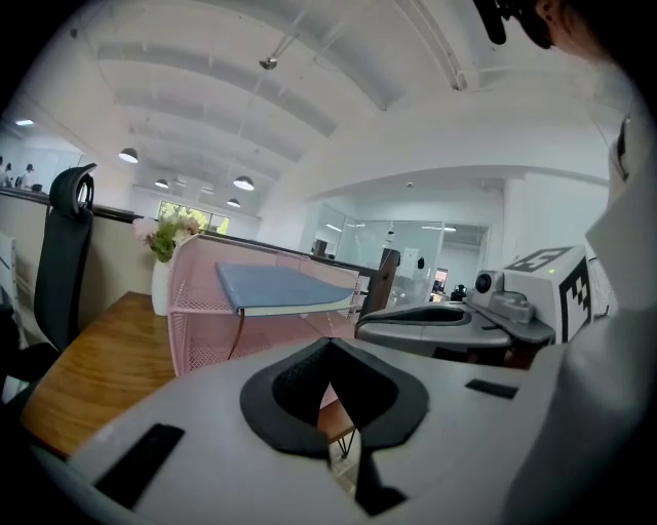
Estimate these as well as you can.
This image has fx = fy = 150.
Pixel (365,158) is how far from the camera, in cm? 196.5 centimetres
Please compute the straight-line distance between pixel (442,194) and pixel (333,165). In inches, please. 91.8 inches
